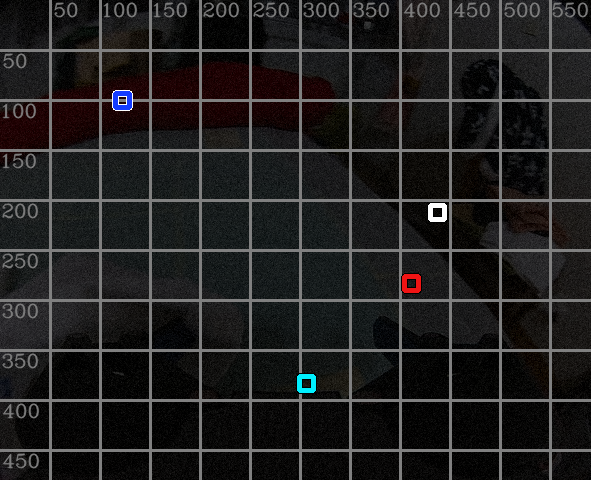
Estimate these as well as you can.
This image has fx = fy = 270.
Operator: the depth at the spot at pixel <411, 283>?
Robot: 10.7 inches
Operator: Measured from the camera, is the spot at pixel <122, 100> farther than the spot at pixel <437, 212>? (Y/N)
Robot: N
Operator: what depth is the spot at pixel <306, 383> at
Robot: 6.7 inches
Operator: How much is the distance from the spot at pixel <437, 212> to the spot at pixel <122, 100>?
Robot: 62.6 inches
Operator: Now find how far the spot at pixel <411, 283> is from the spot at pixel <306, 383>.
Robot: 6.5 inches
